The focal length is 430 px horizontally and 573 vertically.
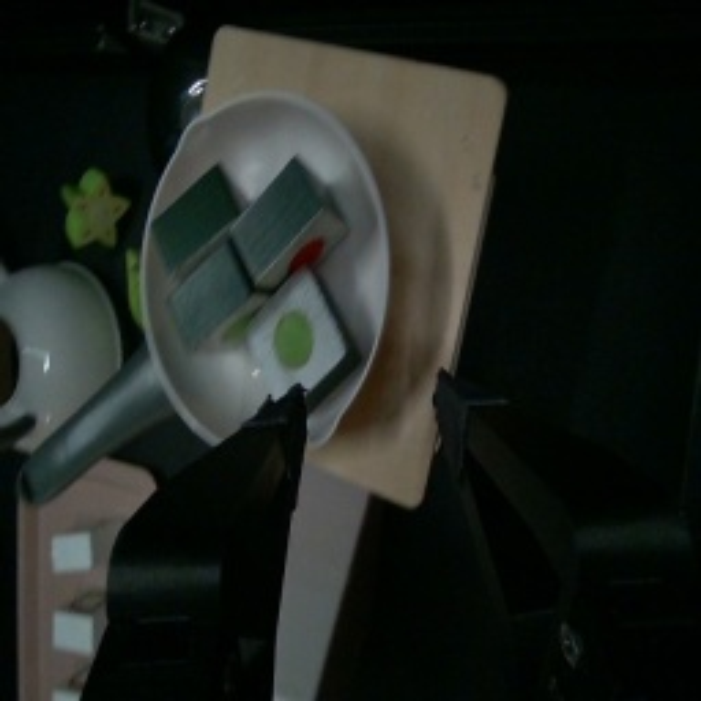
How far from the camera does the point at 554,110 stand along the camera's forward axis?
28.2 centimetres

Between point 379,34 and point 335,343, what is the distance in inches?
8.32

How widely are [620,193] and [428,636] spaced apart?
261 millimetres

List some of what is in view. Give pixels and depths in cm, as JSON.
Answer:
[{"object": "pan", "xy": [354, 288], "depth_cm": 20.1}, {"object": "grey handle", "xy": [121, 434], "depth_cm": 20.8}, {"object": "wooden box", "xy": [439, 165], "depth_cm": 19.5}]

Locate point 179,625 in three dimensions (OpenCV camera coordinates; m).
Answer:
(-0.028, 0.034, 0.070)

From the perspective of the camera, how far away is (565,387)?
0.283 metres

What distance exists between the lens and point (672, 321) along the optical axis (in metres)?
0.264

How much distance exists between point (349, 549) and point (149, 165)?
296 millimetres

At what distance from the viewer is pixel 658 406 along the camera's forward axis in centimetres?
26.7

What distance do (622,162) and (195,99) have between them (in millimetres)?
290

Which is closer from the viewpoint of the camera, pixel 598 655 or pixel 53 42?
pixel 598 655

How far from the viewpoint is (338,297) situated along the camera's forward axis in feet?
0.664

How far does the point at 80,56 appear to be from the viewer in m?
0.365

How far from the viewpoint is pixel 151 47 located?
1.110ft

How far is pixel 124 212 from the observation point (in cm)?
37.8

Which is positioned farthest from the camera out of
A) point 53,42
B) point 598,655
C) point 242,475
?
point 53,42

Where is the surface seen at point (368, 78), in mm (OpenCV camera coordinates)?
(9, -98, 204)

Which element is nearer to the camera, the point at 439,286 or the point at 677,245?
the point at 439,286
